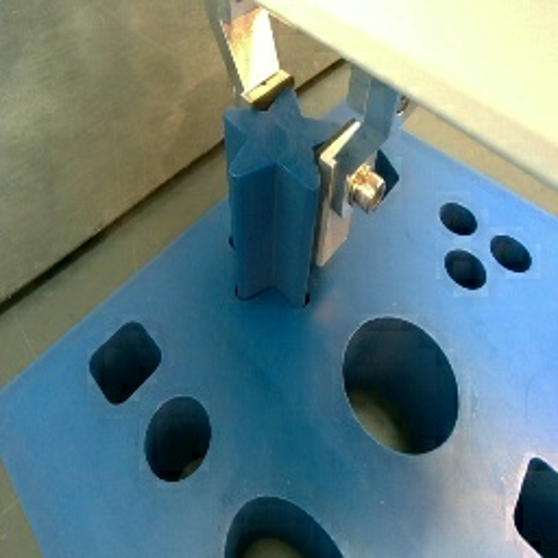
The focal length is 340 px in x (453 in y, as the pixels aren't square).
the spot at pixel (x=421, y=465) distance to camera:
11.5 cm
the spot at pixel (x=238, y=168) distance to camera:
11.4 cm
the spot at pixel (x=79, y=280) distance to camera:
21.6 cm
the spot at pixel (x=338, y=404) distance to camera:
12.5 cm
